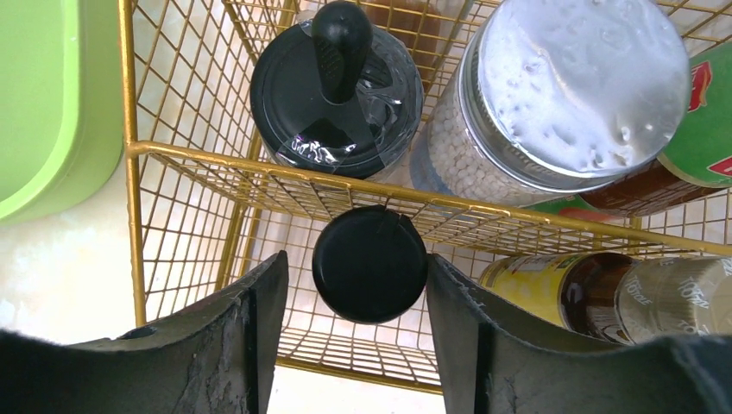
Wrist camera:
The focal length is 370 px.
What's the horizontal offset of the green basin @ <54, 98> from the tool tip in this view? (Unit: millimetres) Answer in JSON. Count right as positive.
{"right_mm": -231}

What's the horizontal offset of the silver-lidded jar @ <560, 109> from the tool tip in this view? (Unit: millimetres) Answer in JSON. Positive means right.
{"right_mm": 53}

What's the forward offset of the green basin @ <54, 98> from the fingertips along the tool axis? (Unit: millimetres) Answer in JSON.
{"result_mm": 163}

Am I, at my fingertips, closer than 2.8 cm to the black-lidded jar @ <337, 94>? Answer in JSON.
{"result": false}

